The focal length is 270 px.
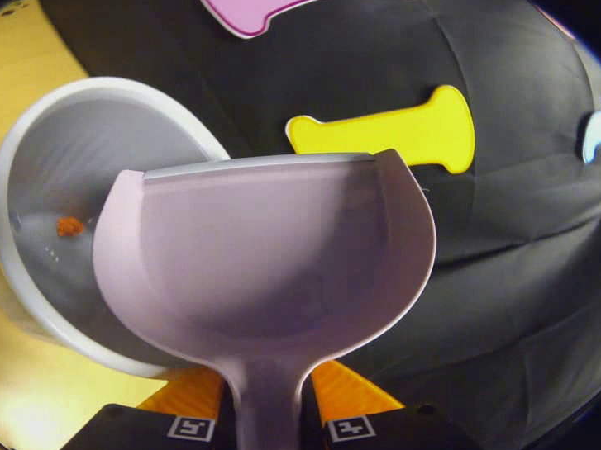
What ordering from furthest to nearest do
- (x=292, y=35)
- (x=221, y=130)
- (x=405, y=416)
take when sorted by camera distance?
1. (x=221, y=130)
2. (x=292, y=35)
3. (x=405, y=416)

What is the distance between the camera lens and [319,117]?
0.35m

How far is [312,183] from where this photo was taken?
174 millimetres

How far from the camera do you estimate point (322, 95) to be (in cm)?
32.3

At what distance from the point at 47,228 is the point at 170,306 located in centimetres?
15.5

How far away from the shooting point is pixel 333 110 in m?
0.34

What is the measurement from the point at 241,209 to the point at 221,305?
69mm

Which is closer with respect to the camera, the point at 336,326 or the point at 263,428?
the point at 263,428

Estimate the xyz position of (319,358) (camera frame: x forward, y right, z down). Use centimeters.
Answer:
(10.5, 1.0, 6.8)

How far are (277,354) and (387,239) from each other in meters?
0.10

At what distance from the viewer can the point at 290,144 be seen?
401 millimetres

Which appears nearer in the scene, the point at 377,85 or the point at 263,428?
the point at 263,428

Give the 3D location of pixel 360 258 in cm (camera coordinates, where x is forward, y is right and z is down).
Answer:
(15.8, 3.7, 2.3)

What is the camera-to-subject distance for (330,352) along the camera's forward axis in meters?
0.11

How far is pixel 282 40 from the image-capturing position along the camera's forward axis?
257 mm

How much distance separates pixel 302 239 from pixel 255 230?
2.9 cm

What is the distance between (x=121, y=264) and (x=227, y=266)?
6.5 centimetres

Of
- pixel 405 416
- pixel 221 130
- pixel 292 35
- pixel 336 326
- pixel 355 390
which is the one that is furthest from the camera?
pixel 221 130

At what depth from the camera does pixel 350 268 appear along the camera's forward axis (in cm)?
15.5

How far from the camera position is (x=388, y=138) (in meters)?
0.35

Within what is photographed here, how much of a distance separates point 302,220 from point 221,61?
0.31 metres

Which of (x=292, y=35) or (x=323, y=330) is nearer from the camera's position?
(x=323, y=330)

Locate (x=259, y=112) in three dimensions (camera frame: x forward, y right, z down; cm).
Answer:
(36.6, -5.7, -19.4)
